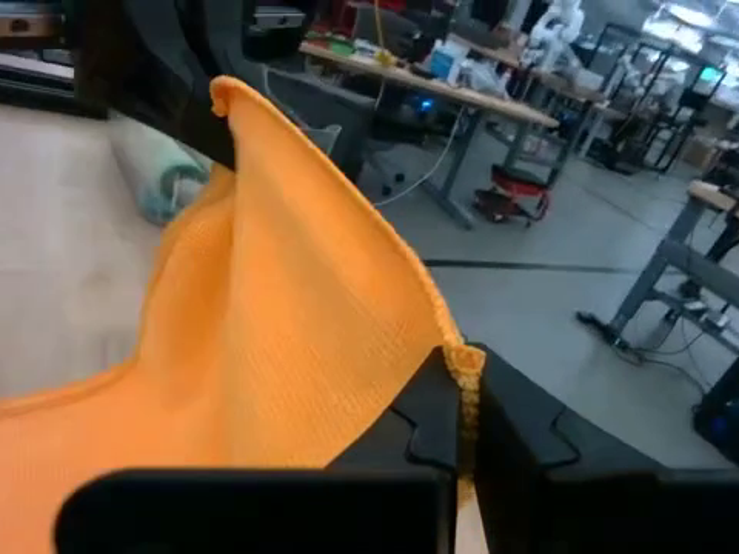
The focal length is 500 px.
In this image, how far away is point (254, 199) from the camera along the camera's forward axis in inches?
6.55

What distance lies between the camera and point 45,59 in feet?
2.050

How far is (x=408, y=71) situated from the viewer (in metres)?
2.467

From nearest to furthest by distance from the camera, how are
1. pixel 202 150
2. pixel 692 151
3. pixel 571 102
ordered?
1. pixel 202 150
2. pixel 571 102
3. pixel 692 151

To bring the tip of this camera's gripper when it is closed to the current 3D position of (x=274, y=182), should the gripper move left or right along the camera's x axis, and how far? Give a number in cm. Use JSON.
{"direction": "left", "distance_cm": 4.9}

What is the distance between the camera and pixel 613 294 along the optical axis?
2900 millimetres

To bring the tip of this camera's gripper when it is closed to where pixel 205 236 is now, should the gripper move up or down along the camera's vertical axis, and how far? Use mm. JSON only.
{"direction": "up", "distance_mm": 37}

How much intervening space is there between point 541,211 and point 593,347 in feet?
4.612

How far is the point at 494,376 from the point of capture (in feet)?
0.280

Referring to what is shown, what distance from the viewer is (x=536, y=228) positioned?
11.390 feet

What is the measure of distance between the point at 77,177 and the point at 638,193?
18.876ft

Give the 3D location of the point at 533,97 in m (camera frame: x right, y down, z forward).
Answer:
(1.141, -1.244, 3.379)

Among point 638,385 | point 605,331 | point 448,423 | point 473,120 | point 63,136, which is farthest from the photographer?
point 473,120

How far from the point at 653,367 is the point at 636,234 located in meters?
2.237

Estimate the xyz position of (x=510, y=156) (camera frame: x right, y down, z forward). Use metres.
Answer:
(1.008, -0.860, 3.486)

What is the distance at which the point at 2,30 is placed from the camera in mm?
187

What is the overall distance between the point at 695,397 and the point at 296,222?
2.577 meters

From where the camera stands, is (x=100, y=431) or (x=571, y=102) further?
(x=571, y=102)

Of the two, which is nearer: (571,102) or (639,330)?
(639,330)

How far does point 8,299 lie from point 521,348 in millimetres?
2007

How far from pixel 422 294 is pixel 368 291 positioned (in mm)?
17

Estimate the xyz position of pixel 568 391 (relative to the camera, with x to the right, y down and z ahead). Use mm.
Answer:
(796, 457, 1921)

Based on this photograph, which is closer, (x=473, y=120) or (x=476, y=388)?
(x=476, y=388)

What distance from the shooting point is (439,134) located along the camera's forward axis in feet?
11.142

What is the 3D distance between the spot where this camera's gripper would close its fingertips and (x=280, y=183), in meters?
0.084

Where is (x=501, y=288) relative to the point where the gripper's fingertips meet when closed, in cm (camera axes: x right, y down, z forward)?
(65.8, 4.0, 240.0)

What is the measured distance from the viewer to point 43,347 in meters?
0.289
